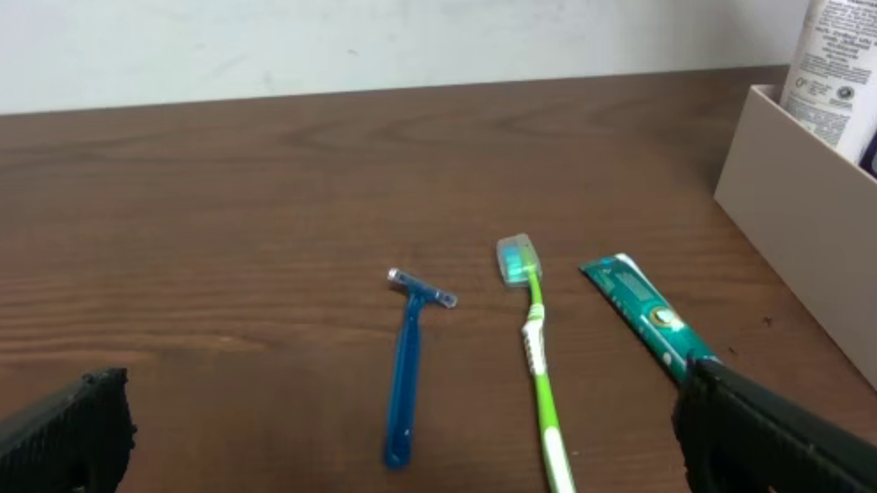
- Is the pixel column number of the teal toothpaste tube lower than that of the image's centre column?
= no
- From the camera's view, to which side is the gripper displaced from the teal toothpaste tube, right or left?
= left
